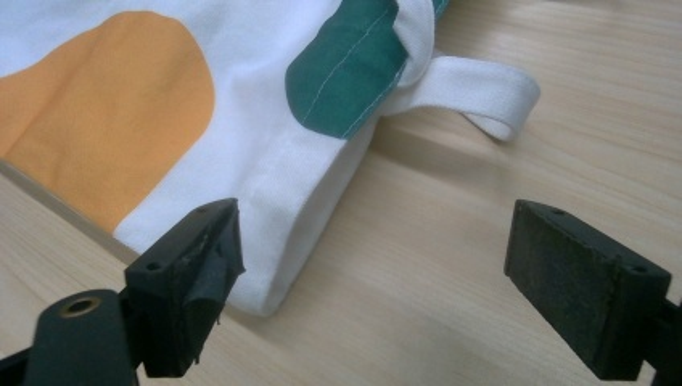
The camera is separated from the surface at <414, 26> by 15.1 centimeters.
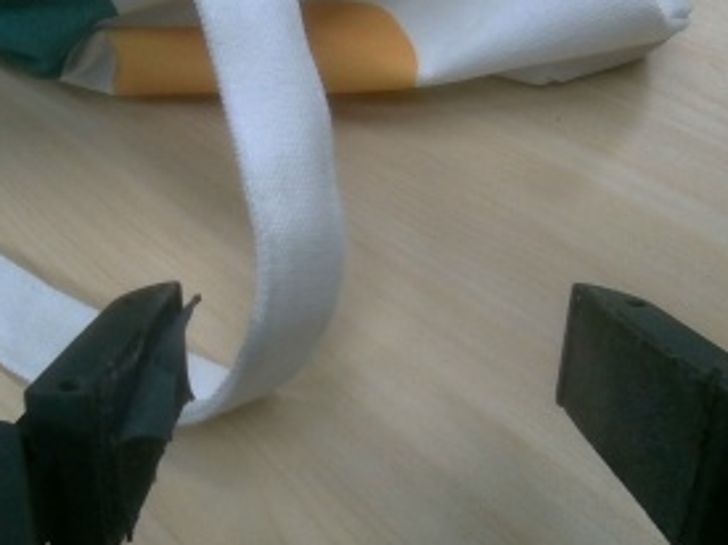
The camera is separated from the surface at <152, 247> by 17.9 centimeters.
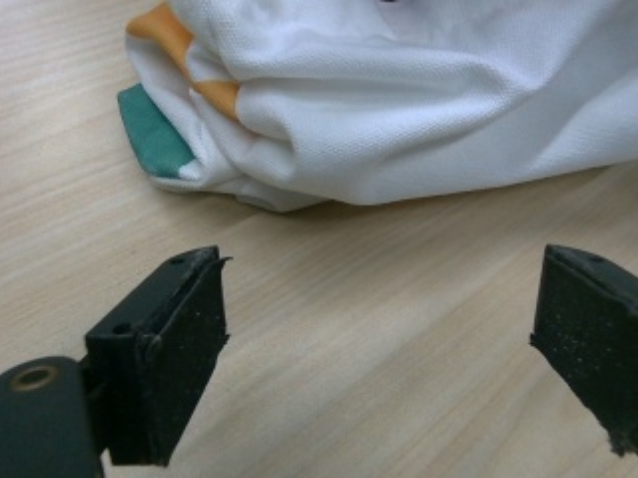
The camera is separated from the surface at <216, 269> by 9.1 centimeters.
